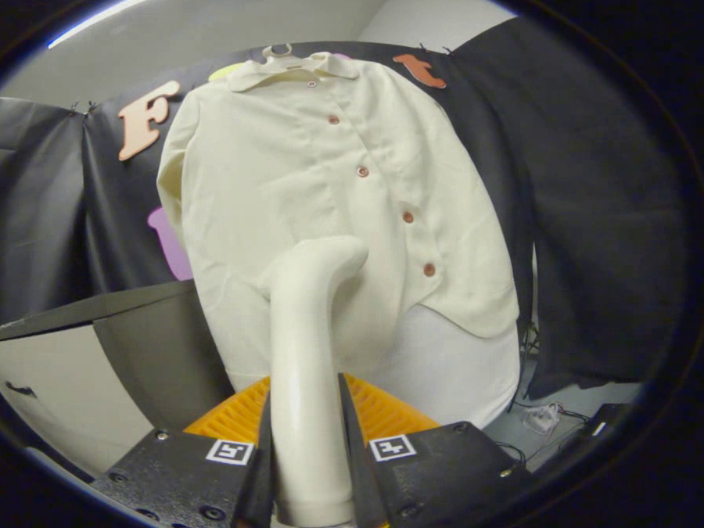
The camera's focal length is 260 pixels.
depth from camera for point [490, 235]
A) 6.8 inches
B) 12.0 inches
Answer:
B
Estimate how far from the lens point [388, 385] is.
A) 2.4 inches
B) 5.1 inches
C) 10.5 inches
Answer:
C
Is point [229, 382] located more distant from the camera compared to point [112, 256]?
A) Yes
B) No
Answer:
B
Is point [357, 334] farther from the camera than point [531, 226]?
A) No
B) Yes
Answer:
A
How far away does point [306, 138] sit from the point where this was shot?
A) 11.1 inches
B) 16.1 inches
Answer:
A
